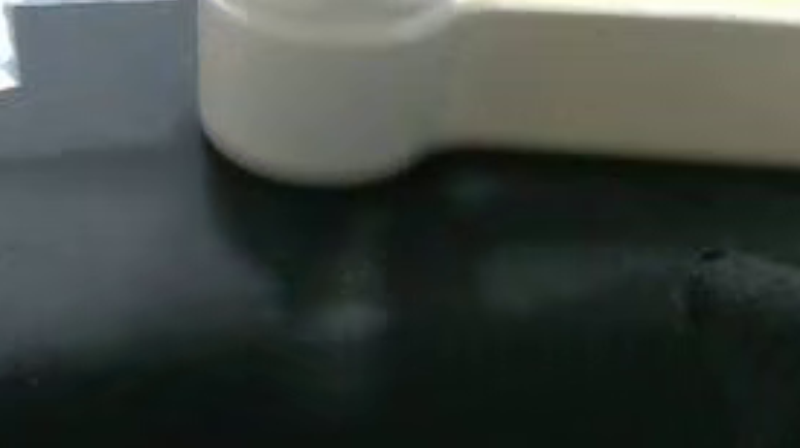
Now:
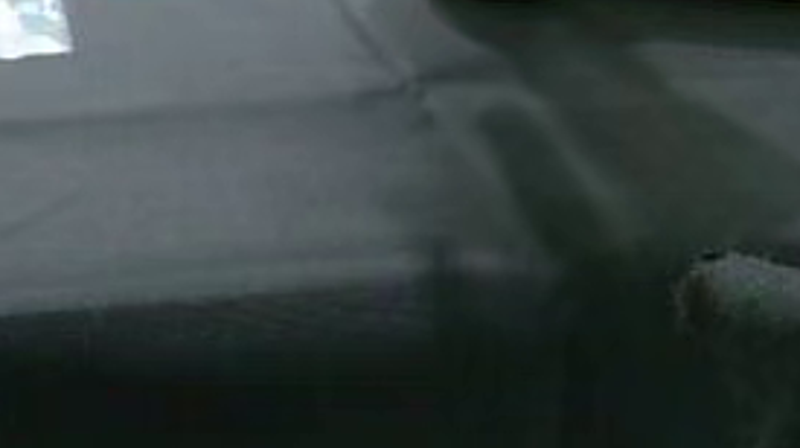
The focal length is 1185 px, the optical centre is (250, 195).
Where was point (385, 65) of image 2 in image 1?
hidden
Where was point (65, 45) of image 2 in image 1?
[16, 77]
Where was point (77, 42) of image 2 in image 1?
[28, 74]
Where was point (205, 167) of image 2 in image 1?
[157, 210]
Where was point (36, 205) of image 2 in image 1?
out of view
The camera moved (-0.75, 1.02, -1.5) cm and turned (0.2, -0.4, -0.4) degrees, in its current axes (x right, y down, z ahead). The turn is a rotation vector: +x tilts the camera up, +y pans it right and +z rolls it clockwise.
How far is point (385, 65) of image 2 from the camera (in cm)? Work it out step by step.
Match in image 1: hidden, so can't triangulate
Depth by eye ≈ 30.5 cm
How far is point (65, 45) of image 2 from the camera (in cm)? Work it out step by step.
Match in image 1: (16, 77)
Lens distortion: small
Corrected for the turn = (16, 77) rotated by (-0.2, 0.4, 0.4) degrees = (25, 80)
Parallax in x = 25 − 65 = -40 px
Pixels from centre = 25 − 250 = -225 px
Depth = (focal length × move right − pixels from centre × move ahead) ÷ parallax = (1185 × (-0.75) − (-225) × (-1.5)) ÷ (-40) = (-888.75 − 337.5) ÷ (-40) = -1226.25 ÷ (-40) = 30.7 cm
